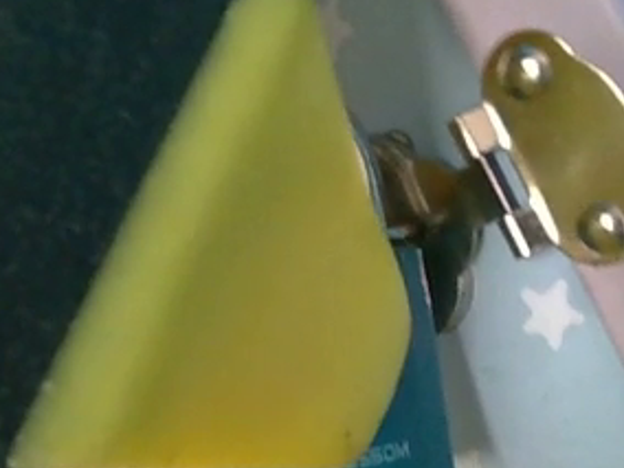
Along the camera's viewing axis, the surface at column 537, row 25 is 8.2 centimeters out.
Straight-line distance, the surface at column 146, row 337 to the surface at column 324, row 422: 2.4 centimeters.
The distance from the camera to the surface at column 618, row 93 comes out to 7.8 centimeters.
The actual distance between the surface at column 600, row 273 and the surface at column 537, row 25 is close to 2.5 centimeters.
In this image, the depth of the surface at column 146, row 337 is roughly 4.7 centimeters.
The straight-line distance between the surface at column 438, row 229 and the surface at column 530, row 179 is 1.0 centimeters.
